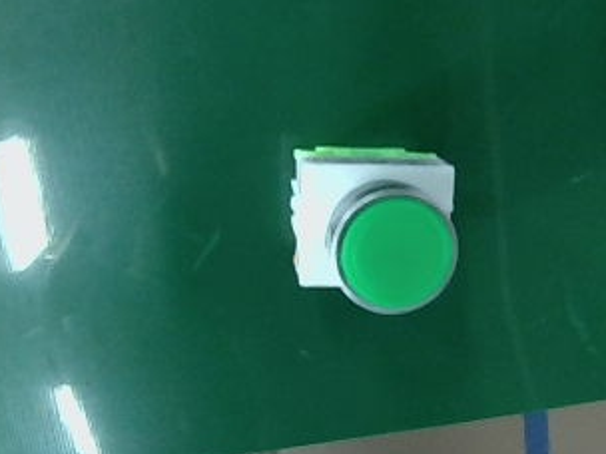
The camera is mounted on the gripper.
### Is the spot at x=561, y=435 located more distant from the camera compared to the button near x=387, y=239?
yep

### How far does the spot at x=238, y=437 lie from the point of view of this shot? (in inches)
about 10.3 in

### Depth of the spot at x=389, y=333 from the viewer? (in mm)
about 258 mm

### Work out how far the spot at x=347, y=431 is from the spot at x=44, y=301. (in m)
about 0.091 m

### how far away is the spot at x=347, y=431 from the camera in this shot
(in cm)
about 26.3 cm

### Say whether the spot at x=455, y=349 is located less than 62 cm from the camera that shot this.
yep

